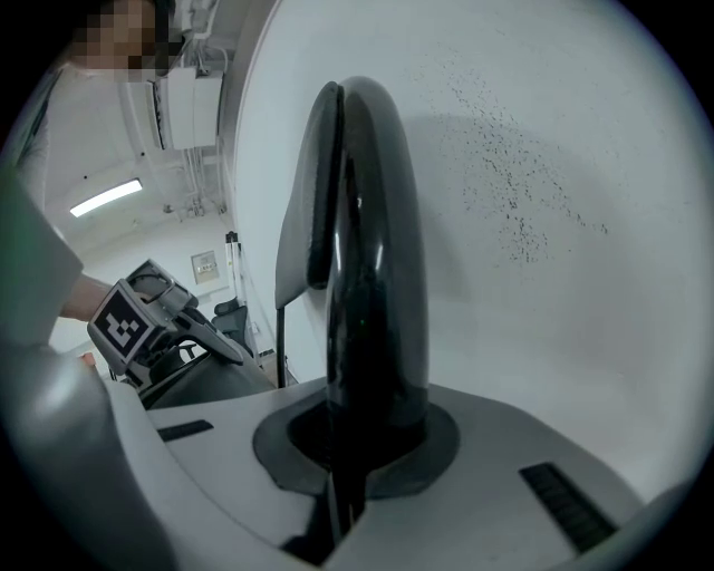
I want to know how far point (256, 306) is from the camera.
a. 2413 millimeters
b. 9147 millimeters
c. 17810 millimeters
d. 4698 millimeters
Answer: a. 2413 millimeters
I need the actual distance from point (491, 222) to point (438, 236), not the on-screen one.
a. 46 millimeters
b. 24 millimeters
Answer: a. 46 millimeters
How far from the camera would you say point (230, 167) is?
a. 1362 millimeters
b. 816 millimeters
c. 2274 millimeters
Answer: a. 1362 millimeters
